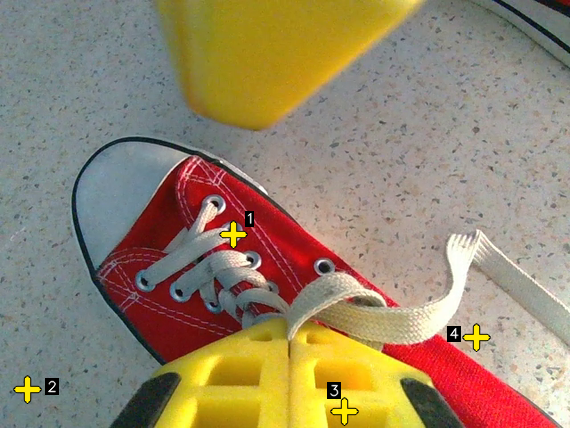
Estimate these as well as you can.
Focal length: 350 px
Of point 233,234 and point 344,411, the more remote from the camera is point 233,234.
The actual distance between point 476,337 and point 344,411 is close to 12 cm.
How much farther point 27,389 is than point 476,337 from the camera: 3 cm.
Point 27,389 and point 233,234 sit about 14 cm from each other.
